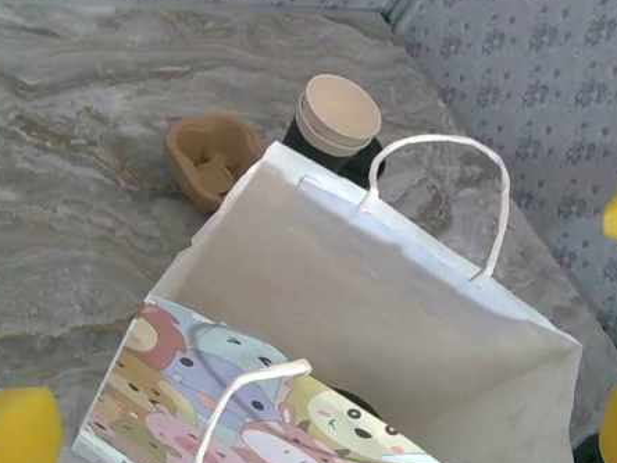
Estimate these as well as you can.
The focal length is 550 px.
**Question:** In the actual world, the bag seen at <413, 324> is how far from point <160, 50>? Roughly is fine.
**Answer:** approximately 50 cm

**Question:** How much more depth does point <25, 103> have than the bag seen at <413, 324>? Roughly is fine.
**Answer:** approximately 20 cm

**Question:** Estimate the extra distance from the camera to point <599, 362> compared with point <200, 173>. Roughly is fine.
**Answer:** approximately 14 cm

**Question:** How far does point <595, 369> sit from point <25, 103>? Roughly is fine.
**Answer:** approximately 75 cm

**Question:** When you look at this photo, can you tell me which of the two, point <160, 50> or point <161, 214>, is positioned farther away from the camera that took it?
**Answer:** point <160, 50>

